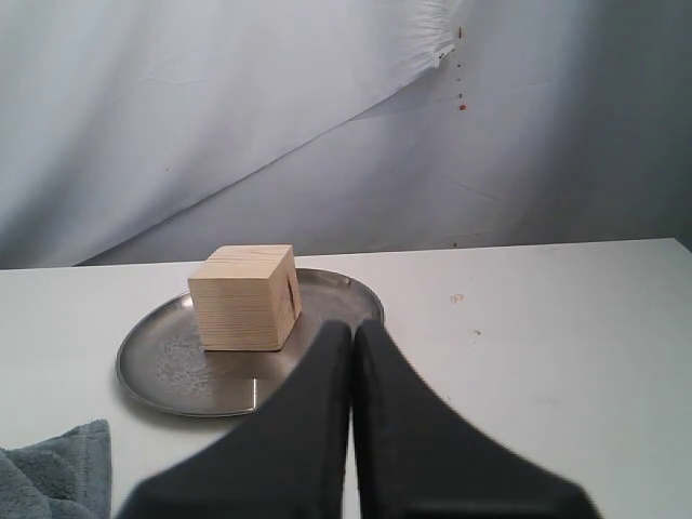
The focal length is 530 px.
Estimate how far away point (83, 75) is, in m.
0.881
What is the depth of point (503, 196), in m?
0.918
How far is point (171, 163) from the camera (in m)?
0.945
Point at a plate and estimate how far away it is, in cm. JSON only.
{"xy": [168, 363], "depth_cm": 50.7}
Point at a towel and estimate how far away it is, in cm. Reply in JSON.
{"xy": [54, 475], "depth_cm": 32.8}
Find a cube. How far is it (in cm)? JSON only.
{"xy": [243, 298], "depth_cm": 49.1}
